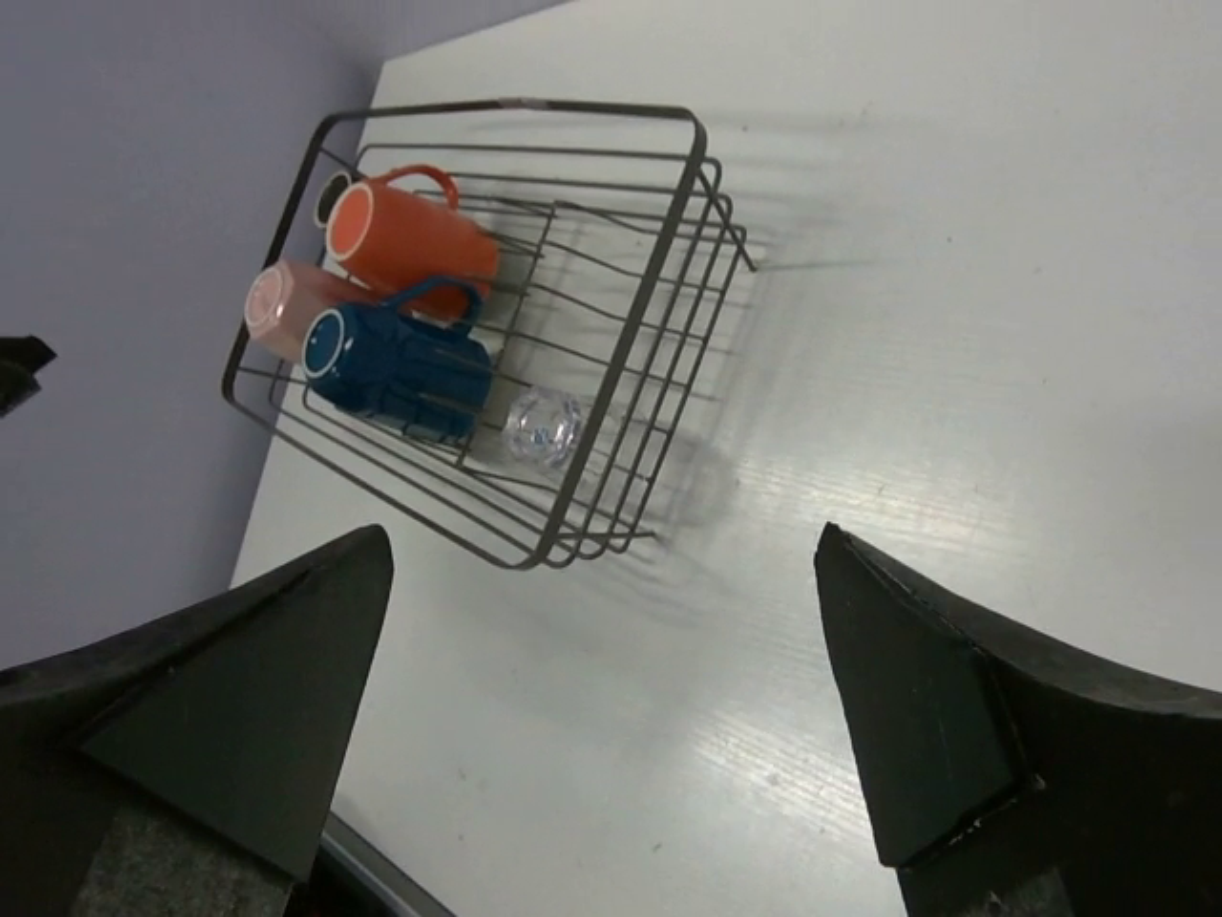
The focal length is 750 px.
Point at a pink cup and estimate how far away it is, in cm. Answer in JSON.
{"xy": [291, 295], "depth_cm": 54.0}
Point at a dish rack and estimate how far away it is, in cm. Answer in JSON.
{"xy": [604, 205], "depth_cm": 55.3}
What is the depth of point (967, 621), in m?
0.094
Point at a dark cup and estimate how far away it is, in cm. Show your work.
Pixel: (388, 367)
Endpoints: (308, 380), (486, 353)
Apparent size = sqrt((486 - 308)^2 + (380 - 353)^2) = 180 px
True size: about 12.4 cm
Distance from the camera = focal length * true size / apparent size = 750 * 12.4 / 180 = 51.7 cm
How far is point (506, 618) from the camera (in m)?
0.523
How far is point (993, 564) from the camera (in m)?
0.347
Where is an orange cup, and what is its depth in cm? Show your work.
Pixel: (392, 237)
Endpoints: (327, 231), (482, 231)
Apparent size = 482 - 327 = 155 px
True size: about 10.9 cm
Distance from the camera = focal length * true size / apparent size = 750 * 10.9 / 155 = 52.7 cm
